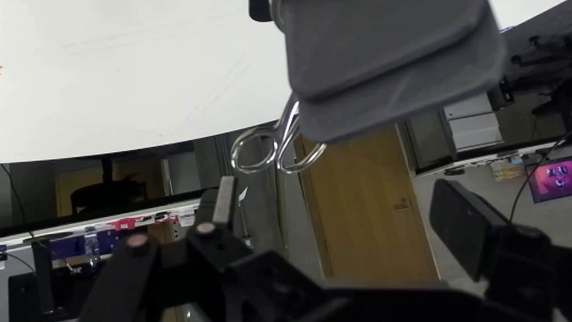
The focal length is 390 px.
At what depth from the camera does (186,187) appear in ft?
12.168

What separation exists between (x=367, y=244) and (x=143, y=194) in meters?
2.124

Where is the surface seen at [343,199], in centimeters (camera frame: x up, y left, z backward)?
(-37.4, -54.8, -382.4)

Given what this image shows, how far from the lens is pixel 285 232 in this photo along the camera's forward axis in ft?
12.267

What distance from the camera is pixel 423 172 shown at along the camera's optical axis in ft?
12.408

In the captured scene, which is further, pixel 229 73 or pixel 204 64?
pixel 229 73

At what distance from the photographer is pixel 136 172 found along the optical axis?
3.218m

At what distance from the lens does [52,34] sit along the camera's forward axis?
31.1cm

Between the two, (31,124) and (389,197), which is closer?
(31,124)

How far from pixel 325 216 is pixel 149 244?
372.1 centimetres

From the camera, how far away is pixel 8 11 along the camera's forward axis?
10.71 inches

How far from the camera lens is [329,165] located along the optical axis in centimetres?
387.1

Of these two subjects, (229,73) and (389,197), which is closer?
(229,73)

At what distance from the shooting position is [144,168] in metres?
3.517

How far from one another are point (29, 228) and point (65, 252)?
23.9 cm

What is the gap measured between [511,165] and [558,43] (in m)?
1.390

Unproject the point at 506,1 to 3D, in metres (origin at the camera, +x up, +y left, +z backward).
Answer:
(0.180, -0.246, -0.446)
